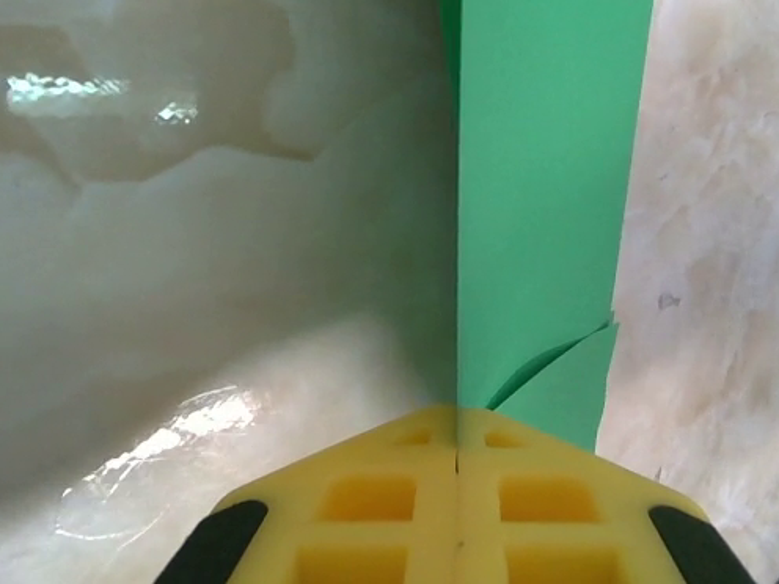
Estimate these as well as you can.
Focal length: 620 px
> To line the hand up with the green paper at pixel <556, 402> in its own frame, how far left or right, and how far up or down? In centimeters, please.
right 2.1 centimeters, down 2.3 centimeters
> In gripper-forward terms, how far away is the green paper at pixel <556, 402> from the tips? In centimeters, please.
approximately 3.2 centimeters
